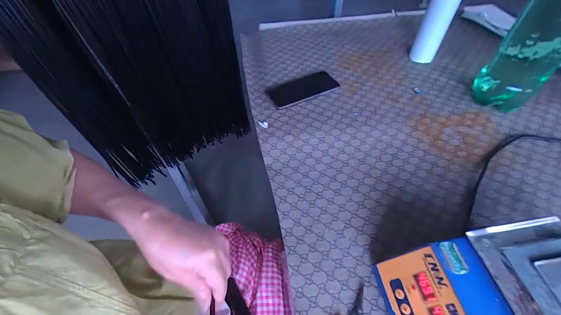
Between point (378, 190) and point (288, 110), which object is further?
point (288, 110)

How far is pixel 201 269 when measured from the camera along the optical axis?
0.26 m

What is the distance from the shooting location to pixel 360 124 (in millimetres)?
500

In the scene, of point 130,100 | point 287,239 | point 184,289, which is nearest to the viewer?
point 184,289

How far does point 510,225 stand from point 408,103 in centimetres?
30.6

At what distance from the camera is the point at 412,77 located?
0.57m

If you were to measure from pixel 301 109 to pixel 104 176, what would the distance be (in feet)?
1.23

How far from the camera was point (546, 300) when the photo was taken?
23.9 cm

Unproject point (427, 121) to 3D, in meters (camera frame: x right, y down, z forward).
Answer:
(0.290, -0.070, 0.494)

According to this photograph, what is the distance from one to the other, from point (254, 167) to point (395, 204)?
3.205 ft

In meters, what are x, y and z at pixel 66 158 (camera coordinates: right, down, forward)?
(-0.226, 0.001, 0.265)

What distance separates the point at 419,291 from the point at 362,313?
80mm

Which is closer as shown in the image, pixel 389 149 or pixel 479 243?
pixel 479 243

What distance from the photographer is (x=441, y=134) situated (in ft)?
1.56

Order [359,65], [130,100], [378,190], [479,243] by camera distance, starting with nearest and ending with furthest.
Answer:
[479,243] < [378,190] < [359,65] < [130,100]

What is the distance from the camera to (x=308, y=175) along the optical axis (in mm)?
452

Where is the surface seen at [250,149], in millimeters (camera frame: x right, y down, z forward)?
(-155, -39, 1286)

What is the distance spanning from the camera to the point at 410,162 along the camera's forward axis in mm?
452

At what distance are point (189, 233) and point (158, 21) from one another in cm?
52.8

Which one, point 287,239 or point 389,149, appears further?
point 389,149

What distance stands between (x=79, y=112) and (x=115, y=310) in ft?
1.85

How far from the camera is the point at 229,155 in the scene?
1.33 meters

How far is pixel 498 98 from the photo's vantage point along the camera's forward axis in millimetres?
495
